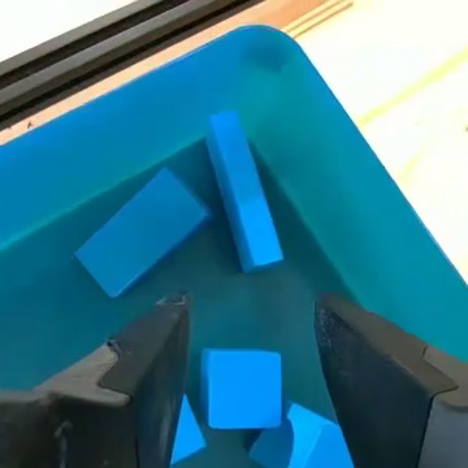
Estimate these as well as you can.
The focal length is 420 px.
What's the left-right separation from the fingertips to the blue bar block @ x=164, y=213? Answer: Should be 3.7 cm left.
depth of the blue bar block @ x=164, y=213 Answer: 19.6 cm or so.
